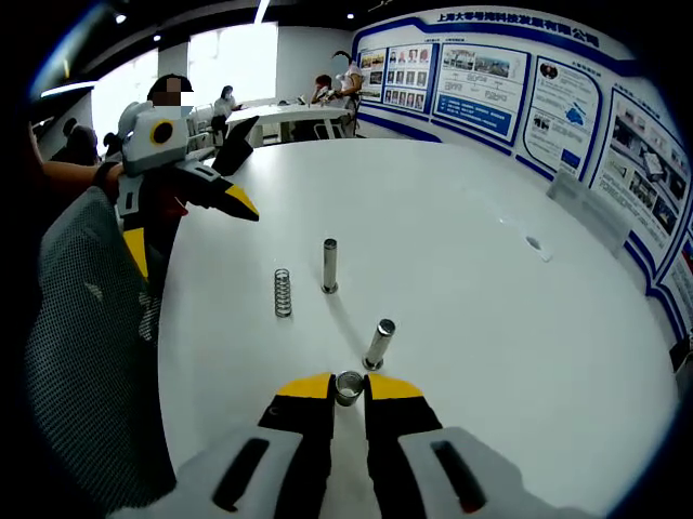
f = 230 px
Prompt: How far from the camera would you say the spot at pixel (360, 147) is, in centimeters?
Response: Approximately 65.1 centimeters.

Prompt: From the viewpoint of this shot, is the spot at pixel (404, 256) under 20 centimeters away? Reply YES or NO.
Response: NO.

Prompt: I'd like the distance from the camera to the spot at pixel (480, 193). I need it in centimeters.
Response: I'd estimate 48.5 centimeters.

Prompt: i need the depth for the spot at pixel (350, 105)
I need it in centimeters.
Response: Roughly 207.1 centimeters.

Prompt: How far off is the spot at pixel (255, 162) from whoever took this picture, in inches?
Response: Estimated at 20.3 inches.

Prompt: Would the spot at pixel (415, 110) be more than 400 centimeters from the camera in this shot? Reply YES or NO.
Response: NO.

